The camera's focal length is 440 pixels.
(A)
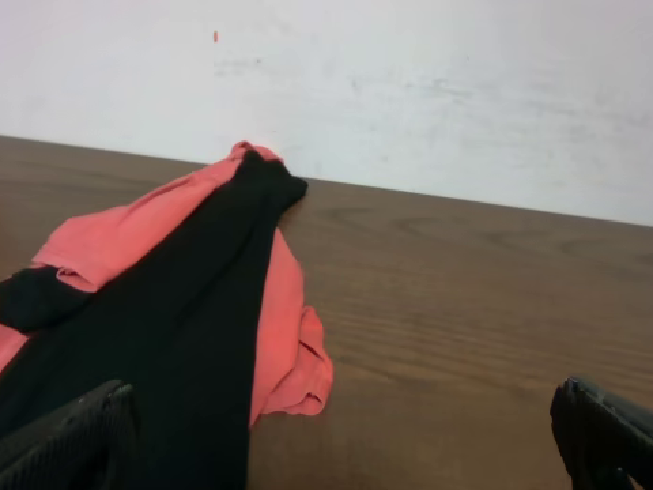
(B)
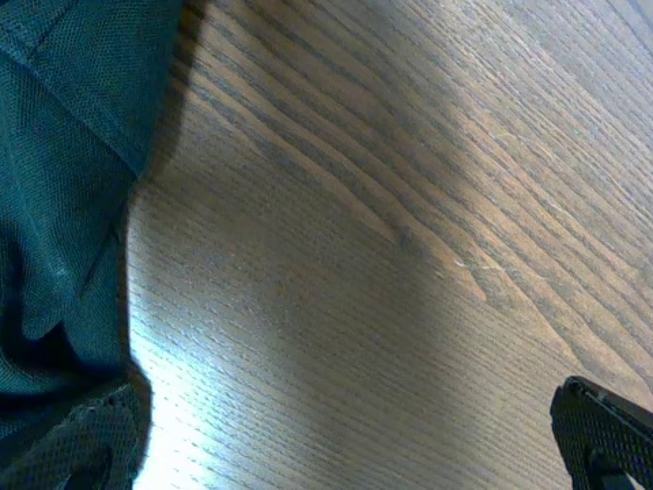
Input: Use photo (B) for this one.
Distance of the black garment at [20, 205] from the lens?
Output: 14.3cm
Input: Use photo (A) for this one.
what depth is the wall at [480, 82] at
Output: 53.7cm
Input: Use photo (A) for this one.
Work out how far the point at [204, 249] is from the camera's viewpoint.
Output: 38.8cm
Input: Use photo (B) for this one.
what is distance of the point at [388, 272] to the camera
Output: 21.5cm
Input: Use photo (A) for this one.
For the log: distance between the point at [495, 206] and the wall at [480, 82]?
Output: 17.2cm
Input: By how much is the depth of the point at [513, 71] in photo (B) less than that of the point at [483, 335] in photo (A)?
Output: 13.7cm
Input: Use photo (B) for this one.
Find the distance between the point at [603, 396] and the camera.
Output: 7.8cm
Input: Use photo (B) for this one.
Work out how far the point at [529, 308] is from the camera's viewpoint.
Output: 23.9cm
